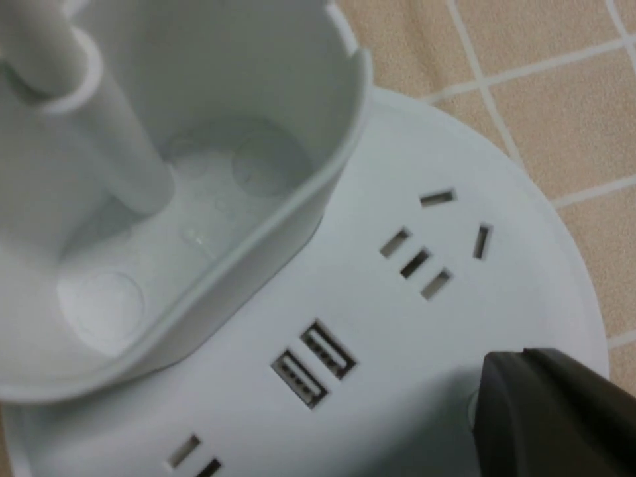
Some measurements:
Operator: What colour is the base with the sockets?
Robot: White
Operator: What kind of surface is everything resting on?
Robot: A surface with a square grid pattern
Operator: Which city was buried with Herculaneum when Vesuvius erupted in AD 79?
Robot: Pompeii was buried along with Herculaneum in that eruption.
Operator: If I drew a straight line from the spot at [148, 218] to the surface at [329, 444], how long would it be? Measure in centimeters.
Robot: 5.9
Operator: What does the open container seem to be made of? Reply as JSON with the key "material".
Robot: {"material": "plastic"}
